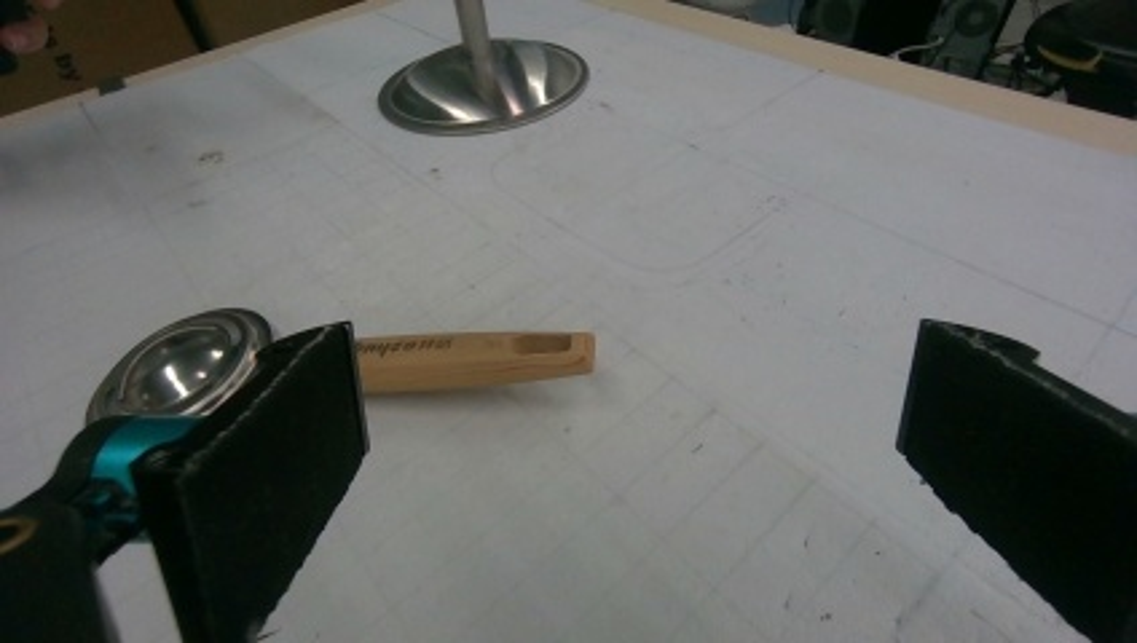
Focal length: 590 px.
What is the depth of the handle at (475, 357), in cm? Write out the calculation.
Real span ~ 1.8 cm
Opposite edges: (475, 332), (477, 383)
Apparent span = sqrt((477 - 475)**2 + (383 - 332)**2) = 51 px
Distance from the camera = focal length * real span / apparent span = 590 * 1.8 / 51 = 20.8 cm
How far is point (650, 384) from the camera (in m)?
0.21
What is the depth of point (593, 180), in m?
0.31
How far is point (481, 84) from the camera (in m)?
0.39
